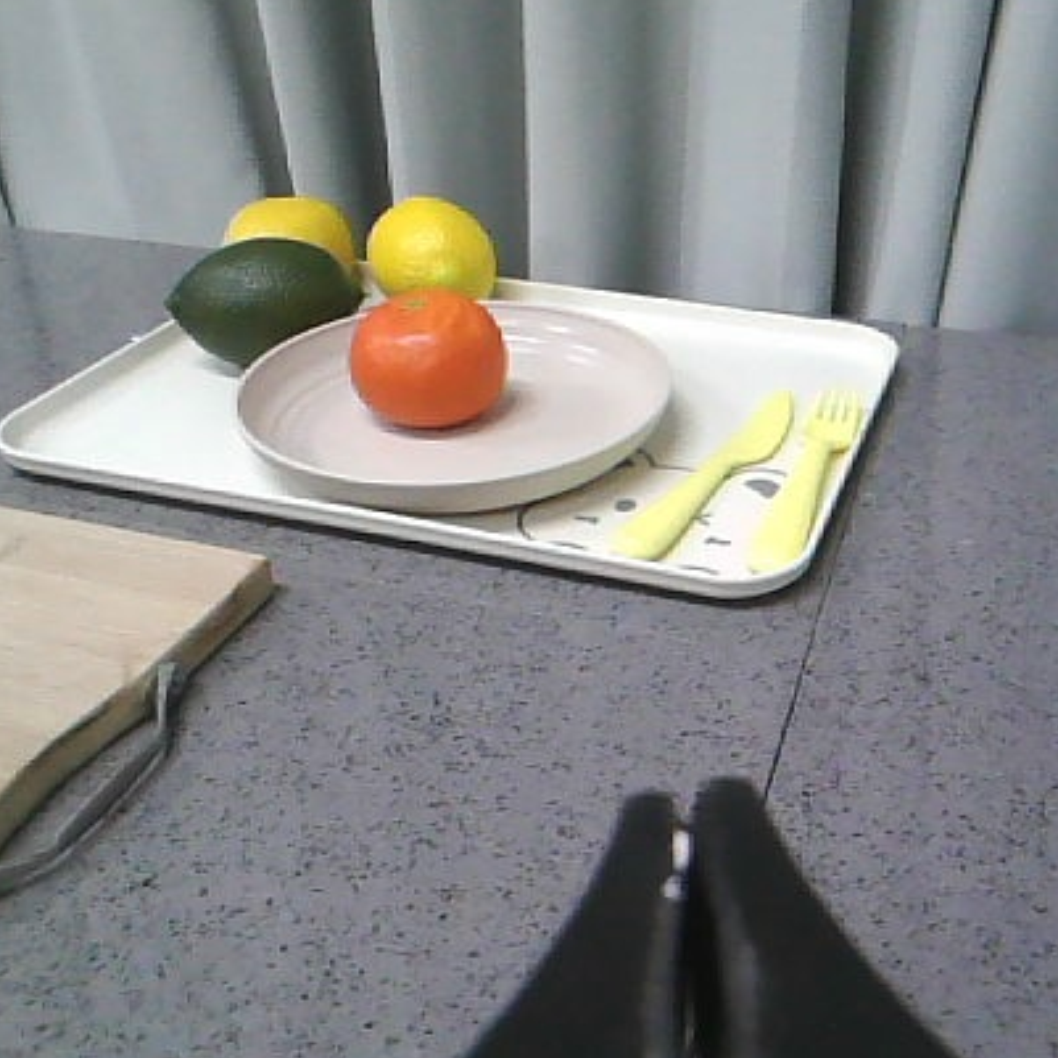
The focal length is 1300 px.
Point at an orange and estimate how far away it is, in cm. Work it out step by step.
Location: (428, 354)
Endpoints: (352, 372), (506, 346)
Size in the image = √((506 − 352)² + (372 − 346)²) = 156 px
Physical size ≈ 7.0 cm
Depth = focal length × physical size ÷ size in the image = 1300 × 7.0 ÷ 156 = 58.3 cm
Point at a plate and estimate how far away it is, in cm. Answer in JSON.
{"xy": [587, 394], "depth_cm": 65.2}
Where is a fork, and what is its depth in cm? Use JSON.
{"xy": [832, 426], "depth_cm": 61.0}
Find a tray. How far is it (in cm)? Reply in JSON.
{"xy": [146, 420], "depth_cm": 62.2}
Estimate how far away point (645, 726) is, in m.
0.44
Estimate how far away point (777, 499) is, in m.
0.55
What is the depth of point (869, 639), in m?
0.48
